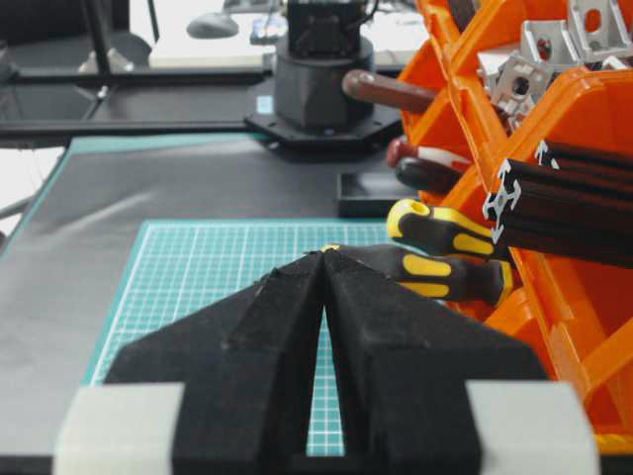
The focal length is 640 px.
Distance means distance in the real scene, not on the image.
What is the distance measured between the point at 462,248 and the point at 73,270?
1.233 ft

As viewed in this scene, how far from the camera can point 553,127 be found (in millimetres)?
212

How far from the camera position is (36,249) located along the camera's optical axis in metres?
0.595

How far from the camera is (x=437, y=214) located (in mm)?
337

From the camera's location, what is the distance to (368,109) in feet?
2.476

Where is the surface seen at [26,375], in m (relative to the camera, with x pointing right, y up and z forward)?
(-0.215, -0.097, 0.483)

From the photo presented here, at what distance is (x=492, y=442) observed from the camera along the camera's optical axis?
0.066 m

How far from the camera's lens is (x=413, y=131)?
0.464 m

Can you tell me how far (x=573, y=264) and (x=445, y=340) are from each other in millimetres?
138

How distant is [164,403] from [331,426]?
37.6 cm

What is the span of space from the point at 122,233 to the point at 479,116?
1.399 ft

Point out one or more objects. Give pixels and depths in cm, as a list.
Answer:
- rack [593, 108]: 20.7 cm
- brackets [554, 49]: 27.9 cm

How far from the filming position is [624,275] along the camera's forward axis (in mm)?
213

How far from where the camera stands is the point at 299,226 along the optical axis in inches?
24.63

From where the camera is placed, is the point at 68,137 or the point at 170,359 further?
the point at 68,137

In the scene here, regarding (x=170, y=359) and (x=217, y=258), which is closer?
(x=170, y=359)

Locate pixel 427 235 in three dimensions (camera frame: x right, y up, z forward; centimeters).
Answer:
(6.0, 0.6, 33.6)

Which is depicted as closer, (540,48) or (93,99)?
(540,48)
